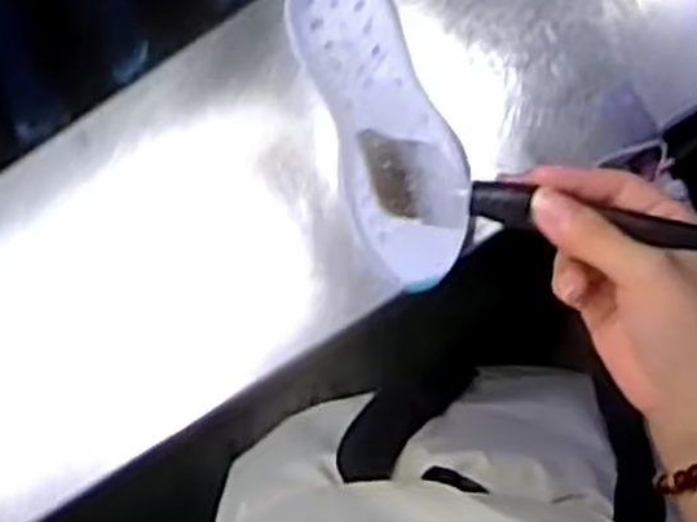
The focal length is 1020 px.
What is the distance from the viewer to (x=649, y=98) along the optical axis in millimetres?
704

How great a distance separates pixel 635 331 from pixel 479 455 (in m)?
0.124

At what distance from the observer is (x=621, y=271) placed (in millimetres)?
411

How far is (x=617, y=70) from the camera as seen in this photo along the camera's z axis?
0.710 m

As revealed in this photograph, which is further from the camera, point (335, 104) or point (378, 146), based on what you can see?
point (335, 104)

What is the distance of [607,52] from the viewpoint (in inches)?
28.09

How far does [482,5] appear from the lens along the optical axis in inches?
29.00

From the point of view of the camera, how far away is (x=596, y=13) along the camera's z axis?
2.355 ft

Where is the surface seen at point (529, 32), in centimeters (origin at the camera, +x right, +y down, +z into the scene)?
(12.8, -16.1, 72.4)

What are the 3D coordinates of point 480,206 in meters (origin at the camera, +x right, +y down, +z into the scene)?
(0.056, -0.023, 0.433)

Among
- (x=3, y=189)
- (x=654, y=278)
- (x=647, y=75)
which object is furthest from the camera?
(x=3, y=189)

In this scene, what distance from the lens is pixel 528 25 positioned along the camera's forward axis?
0.725 meters

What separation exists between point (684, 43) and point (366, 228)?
0.257 meters

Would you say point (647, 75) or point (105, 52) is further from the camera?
point (105, 52)

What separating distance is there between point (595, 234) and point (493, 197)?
46 millimetres

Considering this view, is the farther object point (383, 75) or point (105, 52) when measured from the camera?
point (105, 52)

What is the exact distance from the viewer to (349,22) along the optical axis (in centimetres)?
71.5

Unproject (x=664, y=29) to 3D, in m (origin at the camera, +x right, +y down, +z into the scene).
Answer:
(0.221, -0.162, 0.714)

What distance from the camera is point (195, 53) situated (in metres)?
0.756

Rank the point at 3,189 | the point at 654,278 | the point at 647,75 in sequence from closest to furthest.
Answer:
the point at 654,278, the point at 647,75, the point at 3,189

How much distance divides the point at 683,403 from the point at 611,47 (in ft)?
1.216

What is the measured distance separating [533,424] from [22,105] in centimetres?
48.6

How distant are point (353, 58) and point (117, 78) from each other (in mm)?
203
